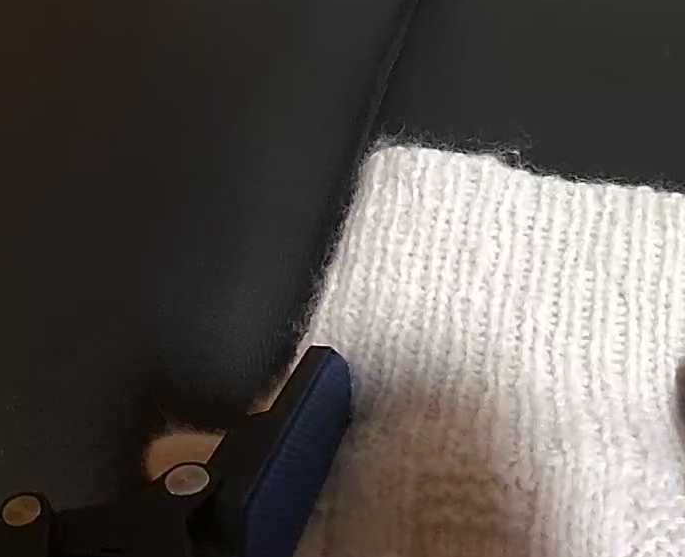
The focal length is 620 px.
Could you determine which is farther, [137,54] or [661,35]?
[137,54]

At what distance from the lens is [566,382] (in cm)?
10.8

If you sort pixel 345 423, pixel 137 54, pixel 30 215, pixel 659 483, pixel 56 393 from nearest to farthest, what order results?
pixel 659 483 < pixel 345 423 < pixel 56 393 < pixel 30 215 < pixel 137 54

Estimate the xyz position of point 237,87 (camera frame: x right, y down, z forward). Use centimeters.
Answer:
(-4.6, -7.6, 24.3)

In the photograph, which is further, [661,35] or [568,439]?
[661,35]

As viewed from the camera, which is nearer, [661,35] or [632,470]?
[632,470]

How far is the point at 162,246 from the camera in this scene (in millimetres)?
200

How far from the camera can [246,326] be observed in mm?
172

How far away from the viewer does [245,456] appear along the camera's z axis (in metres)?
0.089

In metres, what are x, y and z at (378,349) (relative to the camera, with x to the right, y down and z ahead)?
(0.007, 0.014, 0.121)

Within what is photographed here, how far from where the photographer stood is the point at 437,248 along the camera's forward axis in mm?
130

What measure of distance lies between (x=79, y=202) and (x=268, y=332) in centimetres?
11.3

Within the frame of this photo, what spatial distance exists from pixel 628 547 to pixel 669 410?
0.093 feet

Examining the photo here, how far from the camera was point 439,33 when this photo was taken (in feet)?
0.750

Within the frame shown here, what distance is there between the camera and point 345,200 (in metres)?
0.190

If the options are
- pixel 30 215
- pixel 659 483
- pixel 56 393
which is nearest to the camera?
pixel 659 483

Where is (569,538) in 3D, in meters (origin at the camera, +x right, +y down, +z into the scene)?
(0.034, 0.044, 0.090)

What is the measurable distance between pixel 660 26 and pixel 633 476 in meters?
0.180

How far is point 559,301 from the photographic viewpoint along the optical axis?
118mm

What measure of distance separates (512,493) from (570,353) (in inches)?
1.20

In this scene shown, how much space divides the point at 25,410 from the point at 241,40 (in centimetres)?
18.2

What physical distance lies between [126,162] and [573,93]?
0.172 m

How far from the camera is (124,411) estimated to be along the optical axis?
16.6 cm
